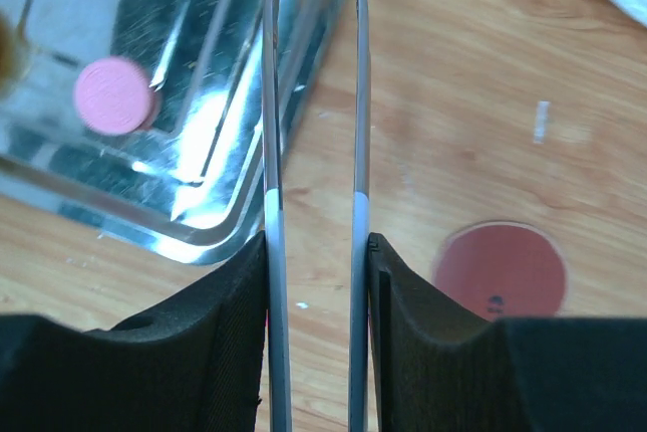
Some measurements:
<question>With respect to the pink biscuit at [113, 94], is the red disc at [501, 273] on the right or the left as seen in the photo?</question>
<answer>right</answer>
<question>in this photo, which way does the shiny steel tray at [157, 7] have to slide to end up at the red disc at [501, 273]: right or left?</question>
<answer>right</answer>
<question>With fingers that open to 76 mm, is the pink biscuit at [113, 94] narrow enough for the gripper to close around it? Write 1 for yes and 0 for no.</question>
<answer>1</answer>
<question>Quick one: in the image, is the red disc at [501, 273] down or up from the shiny steel tray at [157, 7]?</question>
<answer>down</answer>
